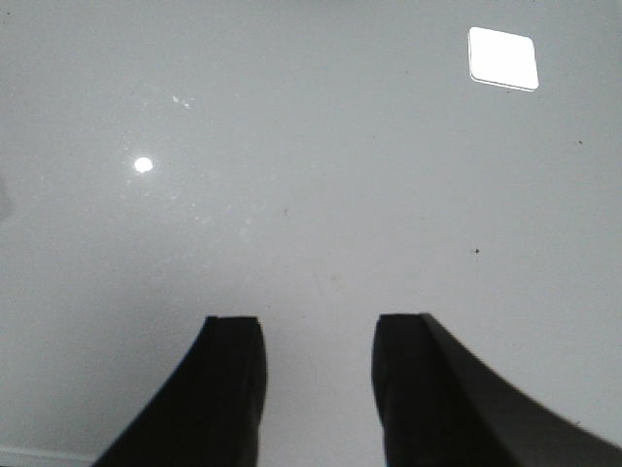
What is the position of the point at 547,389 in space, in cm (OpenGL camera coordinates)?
(16.4, -11.5, -33.1)

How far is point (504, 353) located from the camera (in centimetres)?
33.8

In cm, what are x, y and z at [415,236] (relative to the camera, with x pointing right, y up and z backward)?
(8.3, -1.1, -36.8)

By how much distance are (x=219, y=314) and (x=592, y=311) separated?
0.28 metres

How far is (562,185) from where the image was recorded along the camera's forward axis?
411 mm

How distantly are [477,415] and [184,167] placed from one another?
32.3 centimetres

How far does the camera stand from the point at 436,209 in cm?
38.2

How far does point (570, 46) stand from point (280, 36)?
29.7 centimetres

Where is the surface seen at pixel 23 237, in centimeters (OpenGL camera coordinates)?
(-19.1, -1.1, -32.5)

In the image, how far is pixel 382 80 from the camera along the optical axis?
435mm

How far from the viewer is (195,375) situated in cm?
8.9

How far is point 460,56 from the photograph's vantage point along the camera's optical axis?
0.46 m

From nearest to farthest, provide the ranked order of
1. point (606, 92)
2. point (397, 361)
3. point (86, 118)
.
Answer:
point (397, 361) < point (86, 118) < point (606, 92)

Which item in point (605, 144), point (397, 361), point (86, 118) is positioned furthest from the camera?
point (605, 144)

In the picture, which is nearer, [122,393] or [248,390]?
[248,390]

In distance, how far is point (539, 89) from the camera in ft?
1.50

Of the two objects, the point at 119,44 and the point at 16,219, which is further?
the point at 119,44

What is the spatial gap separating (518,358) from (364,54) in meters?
0.29

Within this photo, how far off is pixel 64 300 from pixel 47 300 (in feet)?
0.03

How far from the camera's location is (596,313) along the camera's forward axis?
0.36 meters

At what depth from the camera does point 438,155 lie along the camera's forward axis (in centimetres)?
40.7

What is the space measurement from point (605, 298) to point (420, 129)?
19.5 cm
